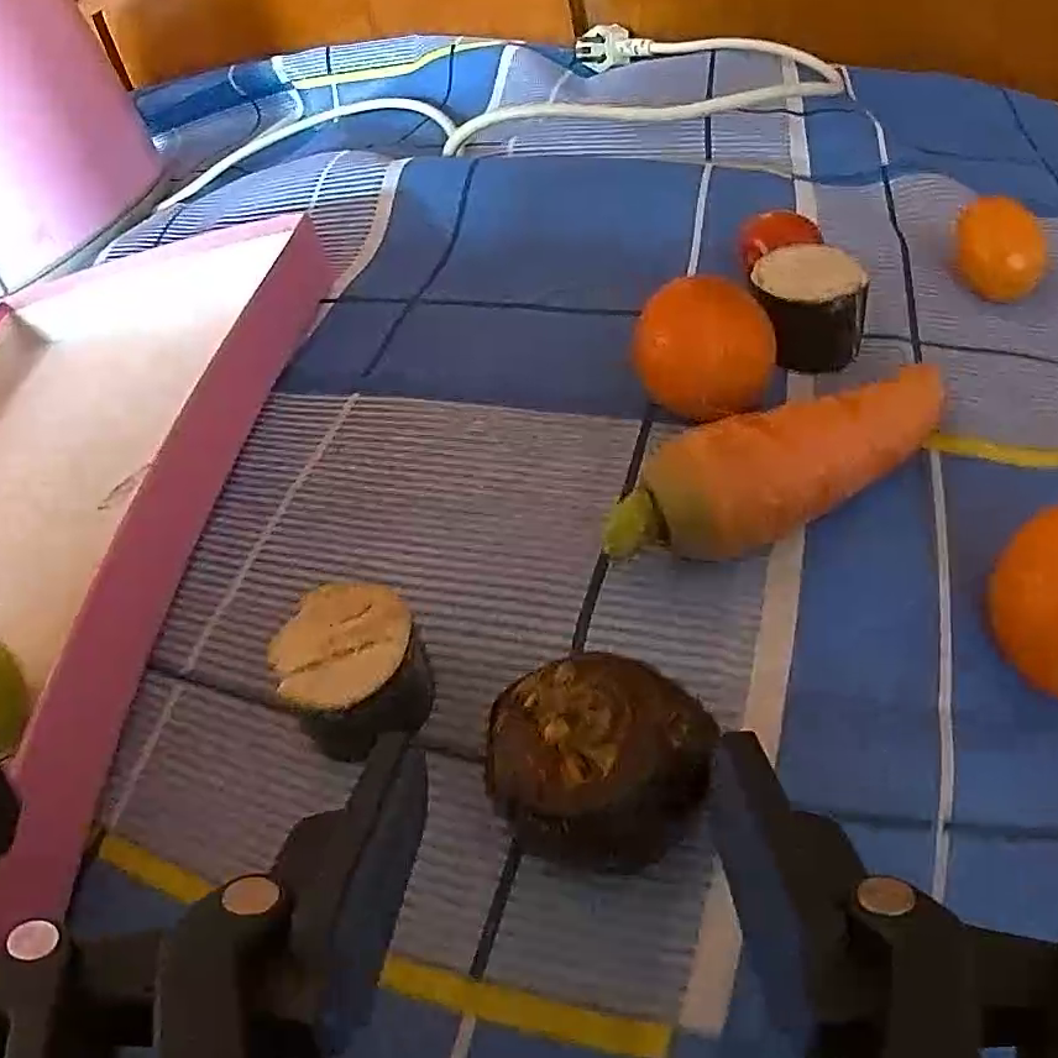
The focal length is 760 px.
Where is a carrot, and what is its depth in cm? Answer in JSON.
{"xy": [737, 483], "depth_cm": 15.3}
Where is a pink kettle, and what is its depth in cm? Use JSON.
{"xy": [29, 155], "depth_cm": 29.2}
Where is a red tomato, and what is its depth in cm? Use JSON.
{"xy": [778, 228], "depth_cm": 22.1}
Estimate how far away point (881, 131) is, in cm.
27.5
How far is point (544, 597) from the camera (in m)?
0.17
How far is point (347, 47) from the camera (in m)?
0.41
